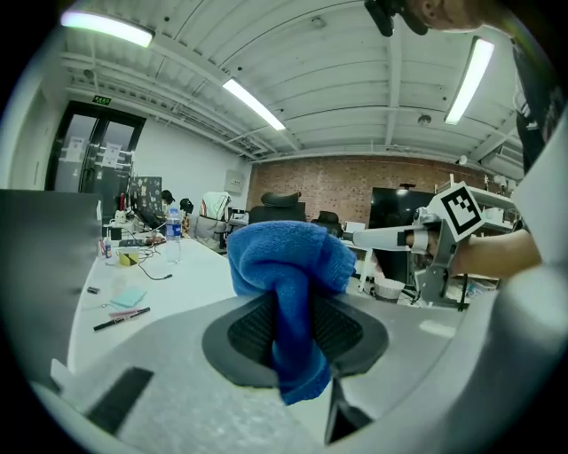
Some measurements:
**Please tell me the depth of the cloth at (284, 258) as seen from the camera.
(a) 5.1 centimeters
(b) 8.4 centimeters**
b

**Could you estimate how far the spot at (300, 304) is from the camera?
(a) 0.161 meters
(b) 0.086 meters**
b

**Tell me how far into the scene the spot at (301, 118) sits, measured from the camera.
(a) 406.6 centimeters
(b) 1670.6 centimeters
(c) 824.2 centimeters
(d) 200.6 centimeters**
d

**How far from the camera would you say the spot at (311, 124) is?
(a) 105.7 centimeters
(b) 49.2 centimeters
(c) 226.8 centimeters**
c

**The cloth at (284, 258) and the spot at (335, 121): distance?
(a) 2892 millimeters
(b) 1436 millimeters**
a

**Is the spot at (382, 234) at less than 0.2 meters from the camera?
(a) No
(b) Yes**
b

